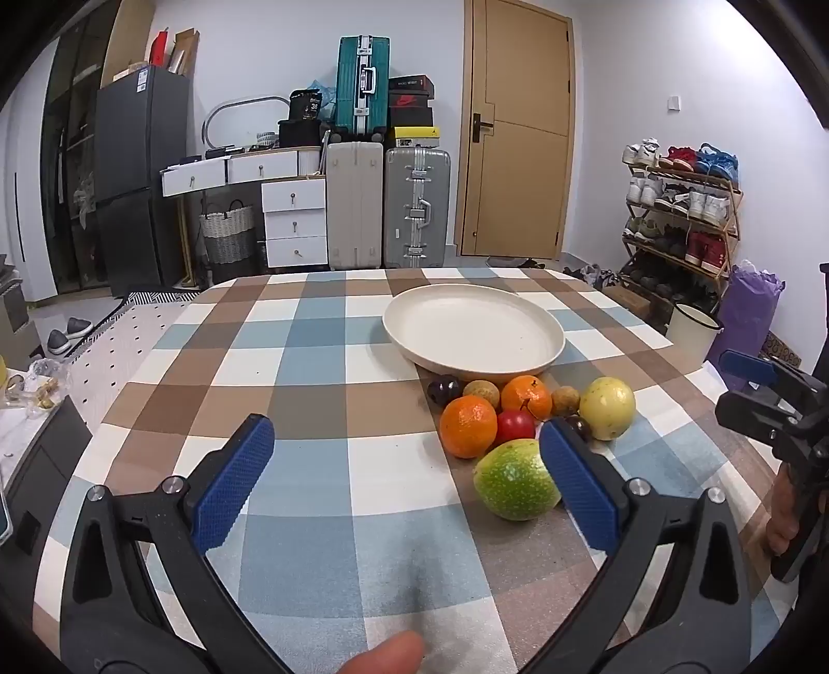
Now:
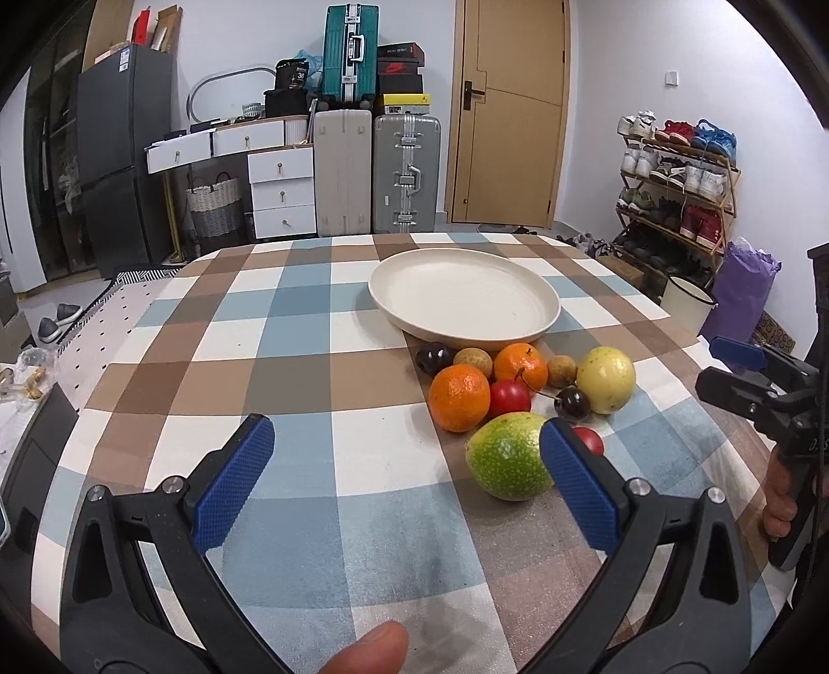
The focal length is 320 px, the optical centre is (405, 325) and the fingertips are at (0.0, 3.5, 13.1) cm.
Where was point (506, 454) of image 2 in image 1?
[511, 476]
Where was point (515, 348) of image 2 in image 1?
[521, 380]
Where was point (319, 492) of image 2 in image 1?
[336, 512]
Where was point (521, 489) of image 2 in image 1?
[525, 509]
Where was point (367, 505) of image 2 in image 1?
[381, 524]
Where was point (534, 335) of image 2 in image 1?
[540, 367]
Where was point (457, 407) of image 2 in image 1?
[466, 435]
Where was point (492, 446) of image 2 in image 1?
[498, 470]
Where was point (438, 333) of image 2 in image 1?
[449, 366]
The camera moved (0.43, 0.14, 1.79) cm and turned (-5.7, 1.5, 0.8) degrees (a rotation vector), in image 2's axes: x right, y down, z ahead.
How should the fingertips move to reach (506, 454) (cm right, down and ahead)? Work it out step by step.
Same point in image 1: (511, 476)
Lens distortion: too large to triangulate
Depth by eye ≈ 15.8 cm
Right of the camera ≈ 5.5 cm
Down from the camera ≈ 7.0 cm
From the fingertips = (right, down, depth) - fingertips = (5.5, 7.0, 15.8) - (0.0, 3.5, 13.1) = (5.5, 3.5, 2.7) cm
Between the fingers? no
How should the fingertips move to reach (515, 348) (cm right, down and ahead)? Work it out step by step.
Same point in image 1: (521, 380)
Lens distortion: small
Without the rotation = (521, 380) rotated by (5.7, -1.5, -0.8) degrees = (511, 346)
Disparity in x = 511 - 515 = -4 px, too small to triangulate
Depth by eye ≈ 25.6 cm
Right of the camera ≈ 9.2 cm
Down from the camera ≈ 2.0 cm
From the fingertips = (right, down, depth) - fingertips = (9.2, 2.0, 25.6) - (0.0, 3.5, 13.1) = (9.2, -1.5, 12.5) cm
Between the fingers? no
